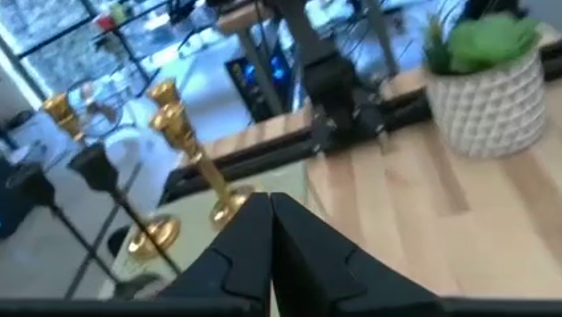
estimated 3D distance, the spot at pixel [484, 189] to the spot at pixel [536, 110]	12 cm
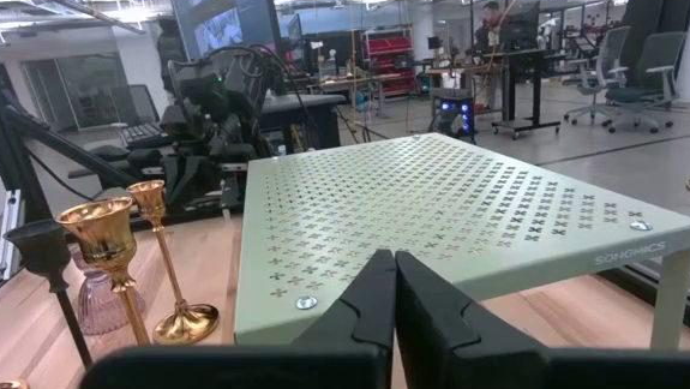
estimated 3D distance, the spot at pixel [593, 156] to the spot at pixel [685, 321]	413 cm
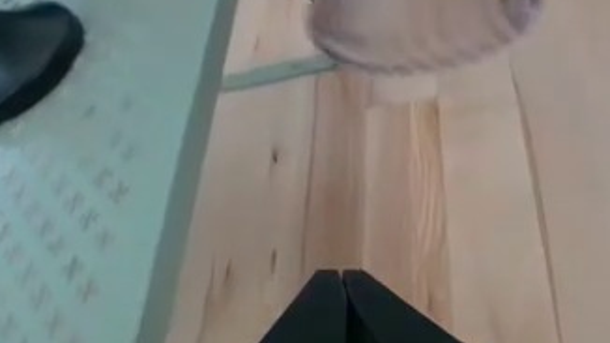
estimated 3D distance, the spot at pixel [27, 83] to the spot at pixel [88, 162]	5 cm
